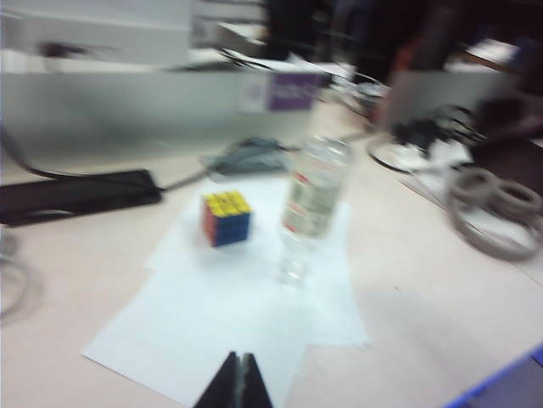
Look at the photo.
What distance is the spot at pixel (478, 92) from the camera at?
It's about 42.0 in away.

How far does the camera sit from the spot at pixel (366, 71)?
Somewhere near 42.8 in.

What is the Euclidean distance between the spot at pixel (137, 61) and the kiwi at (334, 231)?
This image doesn't seem to have a kiwi in it.

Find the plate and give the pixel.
I can't see the plate here.

Range to the bottle?
Estimated at 16.6 in.

